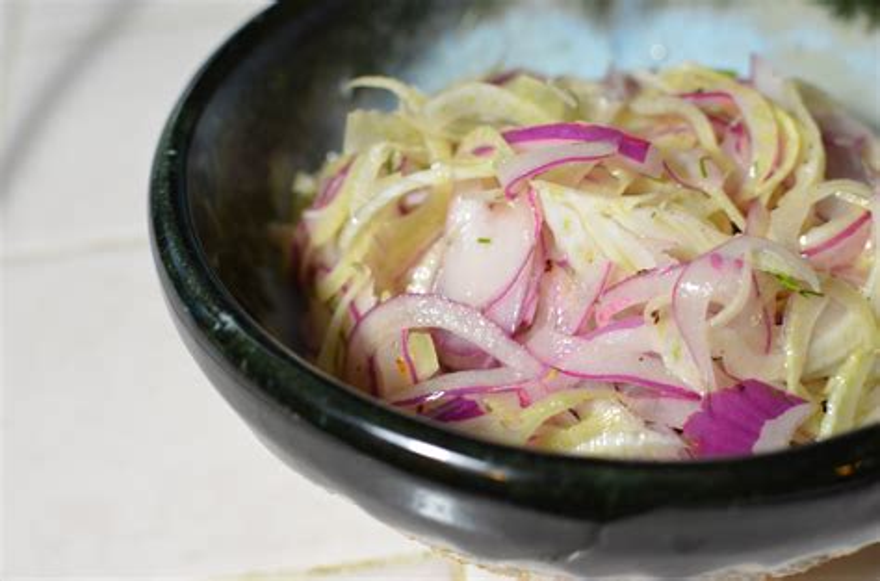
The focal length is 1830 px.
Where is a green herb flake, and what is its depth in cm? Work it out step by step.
Location: (793, 284)
Edges: (771, 273), (821, 296)
Span in the image = sqrt((821 - 771)^2 + (296 - 273)^2) = 55 px
True span: about 1.2 cm
Distance from the camera = focal length * true span / span in the image = 1830 * 1.2 / 55 = 39.9 cm
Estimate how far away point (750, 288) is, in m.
0.402
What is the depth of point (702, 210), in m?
0.430
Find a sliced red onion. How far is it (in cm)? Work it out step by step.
Location: (431, 318)
Edges: (353, 329), (543, 366)
Span in the image = sqrt((543 - 353)^2 + (366 - 329)^2) = 194 px
True span: about 4.4 cm
Distance from the camera = focal length * true span / span in the image = 1830 * 4.4 / 194 = 41.5 cm
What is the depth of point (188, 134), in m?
0.444
